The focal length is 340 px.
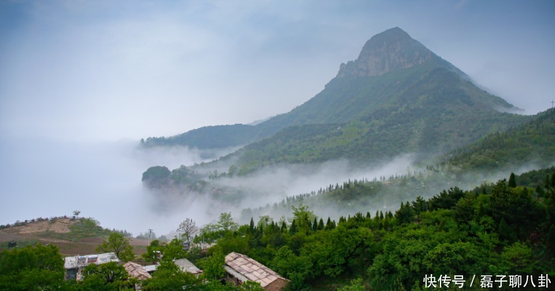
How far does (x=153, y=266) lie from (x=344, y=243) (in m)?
26.7

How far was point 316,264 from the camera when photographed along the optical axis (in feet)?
129

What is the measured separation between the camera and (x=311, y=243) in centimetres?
4312

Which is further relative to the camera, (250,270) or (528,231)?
(250,270)

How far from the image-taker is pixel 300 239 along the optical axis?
4650 cm

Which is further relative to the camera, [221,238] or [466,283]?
[221,238]

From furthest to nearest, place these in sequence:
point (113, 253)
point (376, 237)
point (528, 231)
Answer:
point (113, 253) > point (376, 237) > point (528, 231)

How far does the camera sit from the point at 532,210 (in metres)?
33.1

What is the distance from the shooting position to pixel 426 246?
3231cm

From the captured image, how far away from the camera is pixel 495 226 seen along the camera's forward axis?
112ft

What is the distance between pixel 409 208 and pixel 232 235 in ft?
90.0

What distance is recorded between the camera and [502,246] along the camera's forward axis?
3262 centimetres

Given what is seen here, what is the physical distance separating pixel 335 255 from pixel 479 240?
14.4m

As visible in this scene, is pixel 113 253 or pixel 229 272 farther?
pixel 113 253

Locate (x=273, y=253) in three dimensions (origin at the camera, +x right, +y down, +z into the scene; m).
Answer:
(-0.56, 13.97, 44.78)

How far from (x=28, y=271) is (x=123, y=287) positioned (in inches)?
390

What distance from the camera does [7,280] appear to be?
2797 cm

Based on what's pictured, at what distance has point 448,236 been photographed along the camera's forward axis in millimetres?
33906

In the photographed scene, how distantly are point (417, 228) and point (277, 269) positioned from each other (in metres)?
16.8

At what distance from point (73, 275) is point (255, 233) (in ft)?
84.0

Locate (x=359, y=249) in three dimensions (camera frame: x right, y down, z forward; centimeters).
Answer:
(932, 1179, 3925)

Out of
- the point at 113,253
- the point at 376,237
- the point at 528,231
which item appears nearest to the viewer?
the point at 528,231

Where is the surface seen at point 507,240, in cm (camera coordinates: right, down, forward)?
(2152, 893, 3228)
